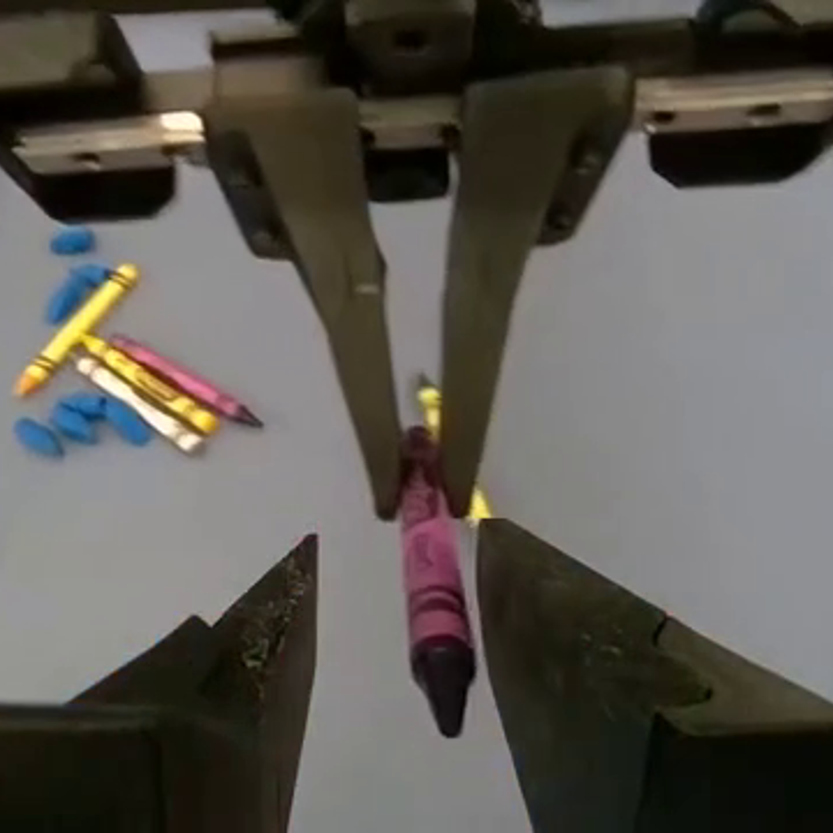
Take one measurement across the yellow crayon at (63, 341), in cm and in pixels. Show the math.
Physical span ≈ 9.0 cm
Endpoints: (16, 395), (132, 266)
Span in the image = √((132 - 16)² + (395 - 266)²) = 173 px
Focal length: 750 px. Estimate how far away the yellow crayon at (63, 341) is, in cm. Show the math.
Distance = focal length · physical span / span in the image = 750 · 9.0 / 173 = 39.0 cm
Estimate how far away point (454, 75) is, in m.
0.148
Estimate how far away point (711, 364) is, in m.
0.336
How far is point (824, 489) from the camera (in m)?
0.299
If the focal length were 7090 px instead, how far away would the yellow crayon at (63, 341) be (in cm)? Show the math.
Distance = focal length · physical span / span in the image = 7090 · 9.0 / 173 = 368.8 cm
